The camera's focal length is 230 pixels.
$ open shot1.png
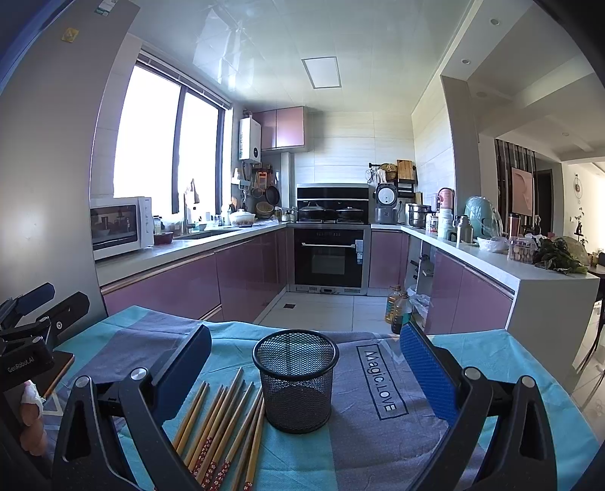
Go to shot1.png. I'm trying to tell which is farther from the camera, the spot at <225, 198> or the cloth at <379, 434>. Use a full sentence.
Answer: Comparing the cloth at <379, 434> and the spot at <225, 198>, the more distant object is the spot at <225, 198>.
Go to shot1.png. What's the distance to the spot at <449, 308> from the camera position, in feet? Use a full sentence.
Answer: The distance between the lens and the spot at <449, 308> is 3.5 feet.
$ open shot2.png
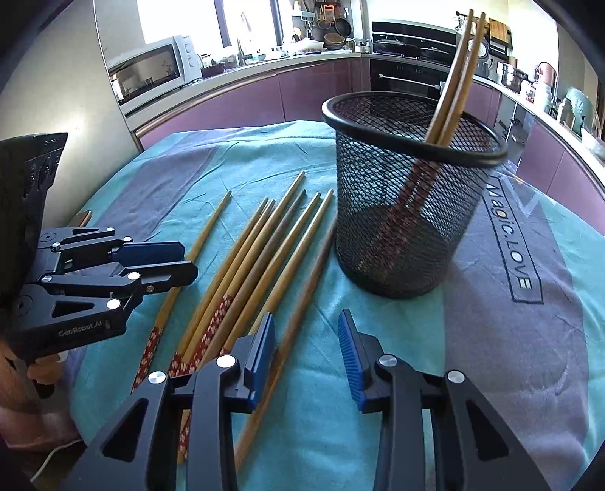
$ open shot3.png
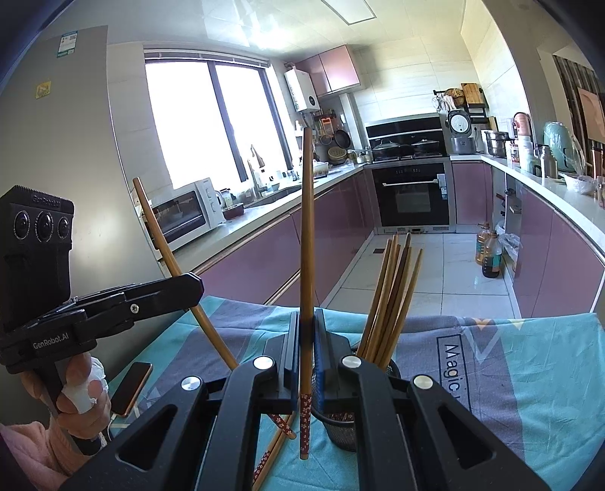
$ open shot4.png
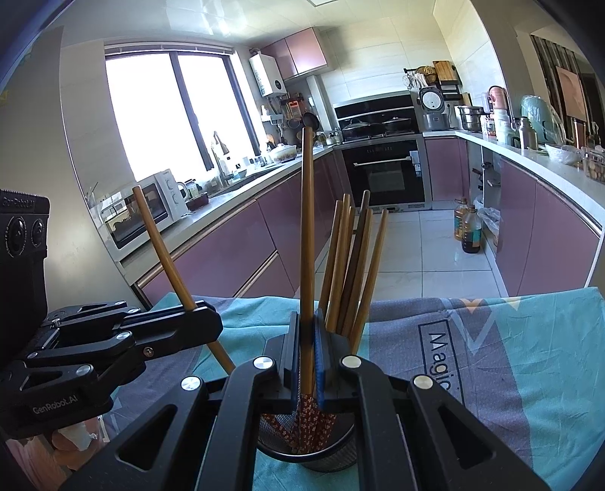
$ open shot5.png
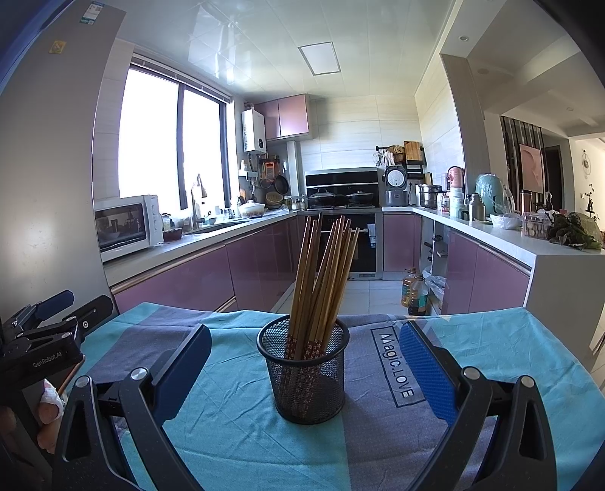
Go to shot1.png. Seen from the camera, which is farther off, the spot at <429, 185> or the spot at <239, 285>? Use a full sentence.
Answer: Of the spot at <429, 185> and the spot at <239, 285>, the one with the larger depth is the spot at <429, 185>.
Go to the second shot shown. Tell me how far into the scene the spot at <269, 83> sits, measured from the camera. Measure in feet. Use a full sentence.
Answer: The distance from the camera to the spot at <269, 83> is 2.7 feet.
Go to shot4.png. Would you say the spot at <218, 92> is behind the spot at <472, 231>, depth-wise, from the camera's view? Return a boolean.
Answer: true
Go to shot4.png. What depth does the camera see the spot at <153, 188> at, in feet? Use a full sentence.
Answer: Measured from the camera, the spot at <153, 188> is 2.7 feet away.
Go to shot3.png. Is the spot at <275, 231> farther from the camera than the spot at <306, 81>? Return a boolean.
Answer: false
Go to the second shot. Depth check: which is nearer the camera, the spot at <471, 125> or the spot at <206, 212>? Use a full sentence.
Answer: Looking at the spot at <471, 125> and the spot at <206, 212>, what sits nearer the lens is the spot at <471, 125>.
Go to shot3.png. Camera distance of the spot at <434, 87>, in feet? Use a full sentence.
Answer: The camera depth at the spot at <434, 87> is 5.9 feet.
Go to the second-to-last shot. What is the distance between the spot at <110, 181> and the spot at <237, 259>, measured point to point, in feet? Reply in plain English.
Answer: Straight-line distance, the spot at <110, 181> to the spot at <237, 259>: 2.9 feet.
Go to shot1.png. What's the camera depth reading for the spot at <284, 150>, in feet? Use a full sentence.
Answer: The image puts the spot at <284, 150> at a depth of 9.4 feet.
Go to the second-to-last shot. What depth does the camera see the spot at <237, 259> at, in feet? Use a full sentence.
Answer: From where the picture was taken, the spot at <237, 259> is about 3.4 feet away.
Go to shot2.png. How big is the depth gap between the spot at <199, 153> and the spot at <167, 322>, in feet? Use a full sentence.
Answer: Behind the spot at <167, 322>, at a greater camera distance, sits the spot at <199, 153>, by 0.4 feet.
